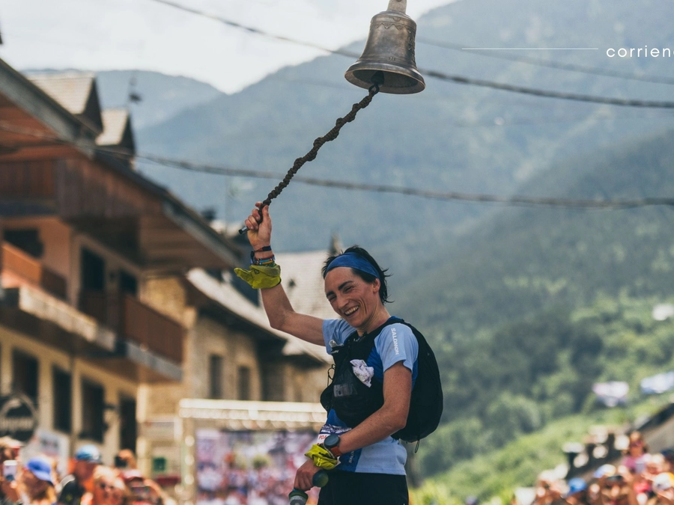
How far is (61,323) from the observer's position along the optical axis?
25.7m

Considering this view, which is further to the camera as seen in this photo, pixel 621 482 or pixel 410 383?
pixel 621 482

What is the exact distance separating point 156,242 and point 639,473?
18904 millimetres

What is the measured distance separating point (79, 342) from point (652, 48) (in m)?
17.8

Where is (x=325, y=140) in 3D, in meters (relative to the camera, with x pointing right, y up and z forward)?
(-0.04, 0.42, 5.45)

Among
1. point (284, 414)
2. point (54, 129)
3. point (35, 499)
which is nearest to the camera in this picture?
point (35, 499)

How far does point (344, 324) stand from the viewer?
559 centimetres

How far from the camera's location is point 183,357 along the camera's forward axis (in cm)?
3420

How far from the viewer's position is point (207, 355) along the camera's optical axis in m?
39.0

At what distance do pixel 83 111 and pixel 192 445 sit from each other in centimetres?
761

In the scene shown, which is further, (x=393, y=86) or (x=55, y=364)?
(x=55, y=364)

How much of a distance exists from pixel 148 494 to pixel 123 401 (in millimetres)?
21020

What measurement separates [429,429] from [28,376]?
73.3 ft

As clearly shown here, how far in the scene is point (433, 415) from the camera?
208 inches

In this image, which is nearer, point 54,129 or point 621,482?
point 621,482

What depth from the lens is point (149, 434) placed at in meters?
32.8

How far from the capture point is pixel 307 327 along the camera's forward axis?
570cm

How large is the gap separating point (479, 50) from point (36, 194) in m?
18.2

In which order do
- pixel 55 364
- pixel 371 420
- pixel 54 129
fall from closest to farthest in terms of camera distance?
pixel 371 420 < pixel 54 129 < pixel 55 364

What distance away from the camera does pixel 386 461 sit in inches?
206

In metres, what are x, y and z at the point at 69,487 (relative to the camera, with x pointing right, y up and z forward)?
(-2.22, -1.95, 12.12)

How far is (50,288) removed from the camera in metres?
26.5

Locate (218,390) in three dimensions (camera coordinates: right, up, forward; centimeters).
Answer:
(-328, -381, 4019)
